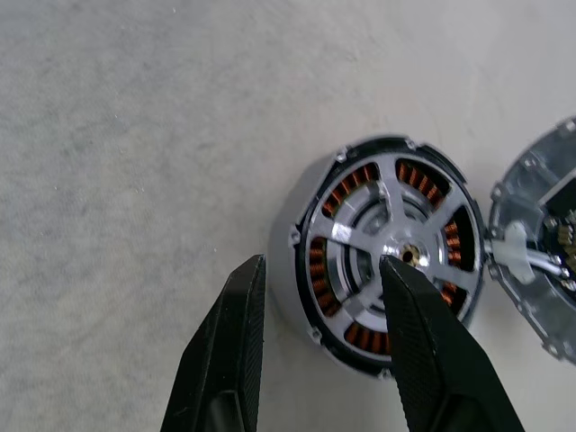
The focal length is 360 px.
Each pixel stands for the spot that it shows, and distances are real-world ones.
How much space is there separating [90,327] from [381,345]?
98 mm

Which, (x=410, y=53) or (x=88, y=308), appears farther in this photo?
(x=410, y=53)

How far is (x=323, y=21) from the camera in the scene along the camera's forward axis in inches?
7.05

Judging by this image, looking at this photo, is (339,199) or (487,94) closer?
(339,199)

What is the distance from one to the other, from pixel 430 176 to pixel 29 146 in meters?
0.14

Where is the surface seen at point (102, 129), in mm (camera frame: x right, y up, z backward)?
(-68, 32, -132)

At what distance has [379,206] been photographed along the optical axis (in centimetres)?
12.4

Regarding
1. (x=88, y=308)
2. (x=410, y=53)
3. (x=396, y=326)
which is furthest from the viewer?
(x=410, y=53)

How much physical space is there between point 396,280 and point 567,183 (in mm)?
91

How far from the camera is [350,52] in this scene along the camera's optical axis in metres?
0.18

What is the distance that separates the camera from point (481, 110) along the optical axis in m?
0.21

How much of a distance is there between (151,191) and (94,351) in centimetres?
5.9

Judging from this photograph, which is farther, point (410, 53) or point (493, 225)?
point (410, 53)

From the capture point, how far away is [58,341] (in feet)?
0.37

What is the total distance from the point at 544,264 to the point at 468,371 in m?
0.10

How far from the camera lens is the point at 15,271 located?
0.11 m

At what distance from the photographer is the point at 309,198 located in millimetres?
118

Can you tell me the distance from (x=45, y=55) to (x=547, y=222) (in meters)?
0.20

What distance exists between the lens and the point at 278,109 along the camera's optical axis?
0.16 m

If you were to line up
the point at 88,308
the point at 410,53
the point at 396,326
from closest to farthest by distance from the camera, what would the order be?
the point at 396,326, the point at 88,308, the point at 410,53

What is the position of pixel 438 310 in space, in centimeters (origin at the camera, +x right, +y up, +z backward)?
(3.3, -2.0, -7.4)

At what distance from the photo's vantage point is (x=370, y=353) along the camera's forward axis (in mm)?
116

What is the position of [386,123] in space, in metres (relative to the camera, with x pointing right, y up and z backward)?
(0.053, 0.047, -0.184)
